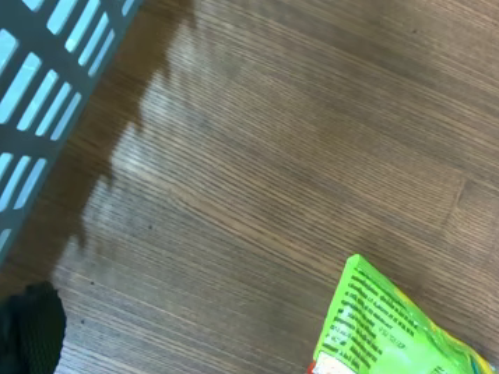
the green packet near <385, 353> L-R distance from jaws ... 5 cm to the right
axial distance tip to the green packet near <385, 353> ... 10 cm
